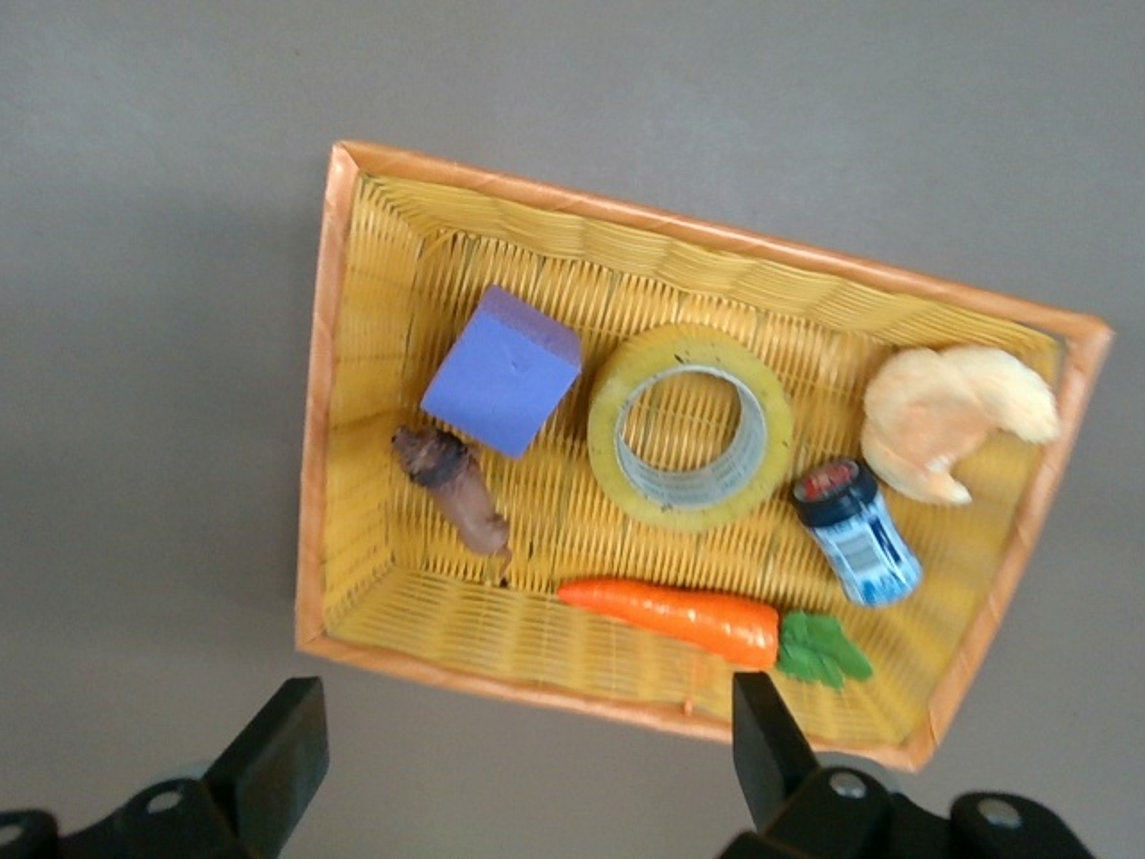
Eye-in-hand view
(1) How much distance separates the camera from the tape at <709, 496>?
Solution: 39.5 cm
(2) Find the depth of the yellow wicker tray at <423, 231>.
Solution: 37.4 cm
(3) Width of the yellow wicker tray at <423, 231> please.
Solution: 39.9 cm
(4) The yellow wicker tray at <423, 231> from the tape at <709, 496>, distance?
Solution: 21.6 cm
